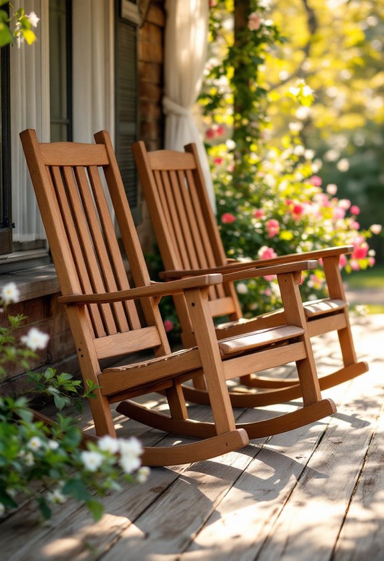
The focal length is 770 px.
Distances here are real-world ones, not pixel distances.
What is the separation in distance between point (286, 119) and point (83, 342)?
14.9m

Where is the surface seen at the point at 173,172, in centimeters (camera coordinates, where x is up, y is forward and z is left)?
(51, 366, 9)

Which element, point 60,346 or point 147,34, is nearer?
point 60,346

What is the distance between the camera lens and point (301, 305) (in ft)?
9.09

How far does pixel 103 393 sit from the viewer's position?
2.50 meters

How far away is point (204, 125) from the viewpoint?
10445 millimetres

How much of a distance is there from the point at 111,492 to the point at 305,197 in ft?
10.8

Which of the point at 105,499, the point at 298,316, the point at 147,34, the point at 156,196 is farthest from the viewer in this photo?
the point at 147,34

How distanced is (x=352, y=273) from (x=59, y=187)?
10167mm

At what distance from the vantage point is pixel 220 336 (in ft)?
10.1

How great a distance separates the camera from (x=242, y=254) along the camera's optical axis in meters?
4.82

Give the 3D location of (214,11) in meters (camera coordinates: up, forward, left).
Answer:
(1.84, 5.31, -0.15)

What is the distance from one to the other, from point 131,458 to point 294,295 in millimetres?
1188

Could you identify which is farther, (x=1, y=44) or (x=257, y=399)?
(x=257, y=399)

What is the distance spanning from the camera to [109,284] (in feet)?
9.41

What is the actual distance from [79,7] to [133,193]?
1.08m

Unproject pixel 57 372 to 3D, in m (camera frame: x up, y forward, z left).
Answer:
(-0.41, 3.44, 0.60)

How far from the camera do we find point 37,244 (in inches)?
135

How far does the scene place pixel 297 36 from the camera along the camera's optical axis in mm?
12352

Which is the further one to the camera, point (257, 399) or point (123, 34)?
point (123, 34)

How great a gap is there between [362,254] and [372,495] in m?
3.20

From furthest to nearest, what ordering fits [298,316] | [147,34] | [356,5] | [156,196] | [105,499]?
[356,5] > [147,34] > [156,196] > [298,316] > [105,499]

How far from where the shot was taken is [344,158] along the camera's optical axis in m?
13.3
